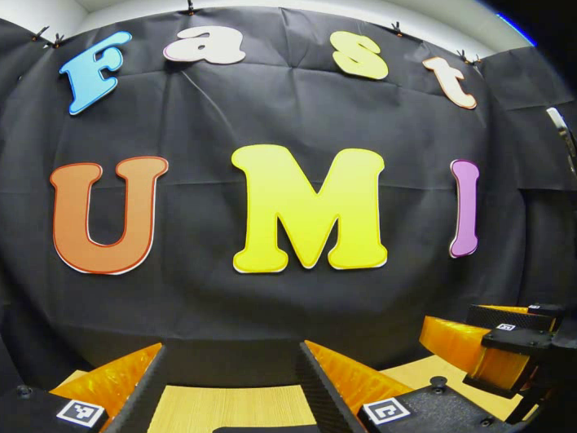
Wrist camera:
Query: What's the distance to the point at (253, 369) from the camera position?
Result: It's about 42.0 centimetres away.
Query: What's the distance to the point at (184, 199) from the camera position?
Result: It's about 41.6 centimetres away.
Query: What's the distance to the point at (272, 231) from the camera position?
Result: It's about 43.4 centimetres away.
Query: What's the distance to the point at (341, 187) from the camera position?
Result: It's about 46.5 centimetres away.
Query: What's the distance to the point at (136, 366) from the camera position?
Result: It's about 9.2 centimetres away.
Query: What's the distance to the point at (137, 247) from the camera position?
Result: It's about 39.2 centimetres away.
